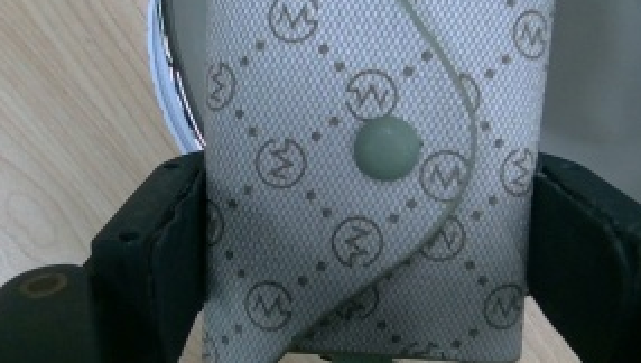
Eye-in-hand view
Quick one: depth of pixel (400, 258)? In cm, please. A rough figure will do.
About 8 cm.
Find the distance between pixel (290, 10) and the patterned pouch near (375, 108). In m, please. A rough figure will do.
About 0.02 m.
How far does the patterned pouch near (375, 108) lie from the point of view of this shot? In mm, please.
About 78 mm.
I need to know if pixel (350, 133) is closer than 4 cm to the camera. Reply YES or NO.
NO.
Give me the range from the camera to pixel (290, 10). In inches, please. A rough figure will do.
About 3 in.
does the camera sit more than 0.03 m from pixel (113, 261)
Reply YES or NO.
YES.
